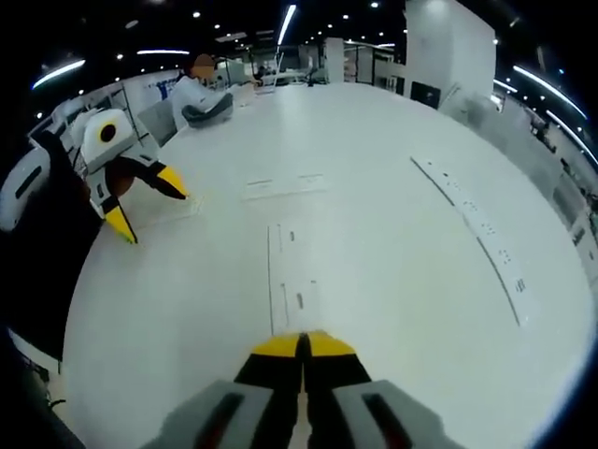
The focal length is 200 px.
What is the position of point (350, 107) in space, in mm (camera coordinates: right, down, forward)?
(154, -401, 504)

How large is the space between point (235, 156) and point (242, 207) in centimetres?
13.6

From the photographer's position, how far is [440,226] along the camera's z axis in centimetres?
17.1

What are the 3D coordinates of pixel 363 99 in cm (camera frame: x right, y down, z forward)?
(24.9, -54.2, 61.6)

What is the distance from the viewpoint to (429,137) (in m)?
0.349

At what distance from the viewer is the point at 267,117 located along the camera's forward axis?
1.442 ft

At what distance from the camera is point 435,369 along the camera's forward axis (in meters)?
0.088

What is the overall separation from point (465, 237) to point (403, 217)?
81 millimetres

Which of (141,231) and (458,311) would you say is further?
(141,231)

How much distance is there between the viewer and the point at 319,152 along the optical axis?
0.279 meters

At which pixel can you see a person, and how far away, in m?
(201, 94), 0.745 m

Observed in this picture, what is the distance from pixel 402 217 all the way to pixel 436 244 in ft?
0.150

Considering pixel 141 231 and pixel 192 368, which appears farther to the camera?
pixel 141 231

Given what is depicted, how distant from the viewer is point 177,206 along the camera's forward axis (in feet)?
0.707

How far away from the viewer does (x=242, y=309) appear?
5.14 inches

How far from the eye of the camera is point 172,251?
0.551 feet

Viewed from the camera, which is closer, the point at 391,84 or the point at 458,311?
the point at 458,311
